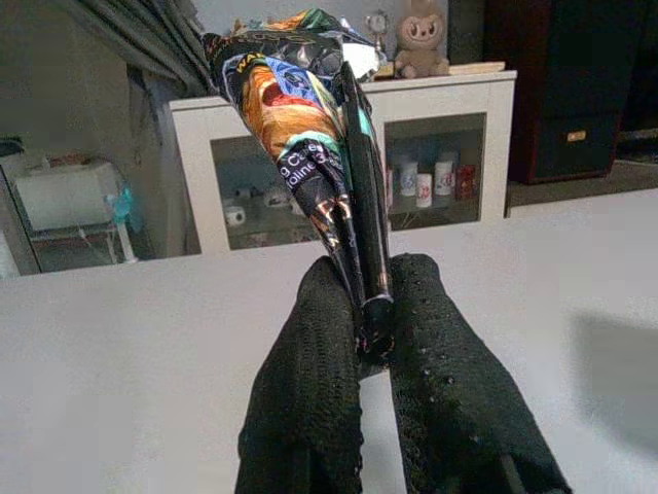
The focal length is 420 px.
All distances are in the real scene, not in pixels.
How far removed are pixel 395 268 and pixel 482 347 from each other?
27 millimetres

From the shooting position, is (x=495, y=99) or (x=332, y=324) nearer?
(x=332, y=324)

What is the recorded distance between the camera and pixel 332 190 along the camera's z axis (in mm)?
95

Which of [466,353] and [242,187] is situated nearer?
[466,353]

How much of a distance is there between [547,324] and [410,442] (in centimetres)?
30.7

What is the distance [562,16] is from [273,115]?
1.007 m

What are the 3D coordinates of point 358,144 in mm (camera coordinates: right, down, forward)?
(6, -25, 103)

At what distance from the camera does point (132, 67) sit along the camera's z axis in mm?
1028

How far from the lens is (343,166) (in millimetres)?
100

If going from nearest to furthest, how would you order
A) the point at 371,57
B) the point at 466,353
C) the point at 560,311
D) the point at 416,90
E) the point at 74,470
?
the point at 466,353, the point at 371,57, the point at 74,470, the point at 560,311, the point at 416,90

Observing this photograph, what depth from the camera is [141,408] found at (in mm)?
285

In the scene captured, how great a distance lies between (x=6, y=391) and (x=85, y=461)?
120mm

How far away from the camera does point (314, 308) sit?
0.255ft

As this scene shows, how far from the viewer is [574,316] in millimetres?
337

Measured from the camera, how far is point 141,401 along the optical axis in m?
0.290

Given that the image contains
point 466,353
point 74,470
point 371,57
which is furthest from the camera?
point 74,470

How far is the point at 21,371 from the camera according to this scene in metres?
0.335

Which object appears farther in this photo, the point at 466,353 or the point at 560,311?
the point at 560,311

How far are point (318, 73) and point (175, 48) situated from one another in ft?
3.382

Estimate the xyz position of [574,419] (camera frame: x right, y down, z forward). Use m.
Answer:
(0.140, 0.101, 0.239)

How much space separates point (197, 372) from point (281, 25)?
0.835ft

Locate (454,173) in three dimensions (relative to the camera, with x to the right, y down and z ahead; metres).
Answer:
(0.291, -0.167, 0.988)

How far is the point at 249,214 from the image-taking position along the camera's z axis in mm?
930
